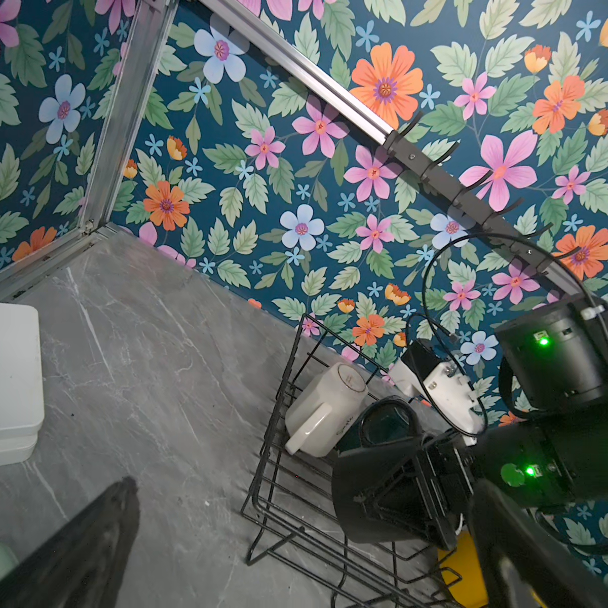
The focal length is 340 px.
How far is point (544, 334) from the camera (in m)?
0.233
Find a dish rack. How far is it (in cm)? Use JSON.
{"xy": [413, 568], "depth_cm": 46.8}
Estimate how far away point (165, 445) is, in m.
0.399
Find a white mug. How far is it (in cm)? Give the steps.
Location: (325, 410)
Edge pixels: (290, 453), (357, 370)
Apparent span = sqrt((357 - 290)^2 + (453 - 370)^2) = 107 px
Actual span ≈ 13.5 cm
Distance = focal length * actual span / apparent span = 340 * 13.5 / 107 = 42.9 cm
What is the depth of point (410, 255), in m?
0.707
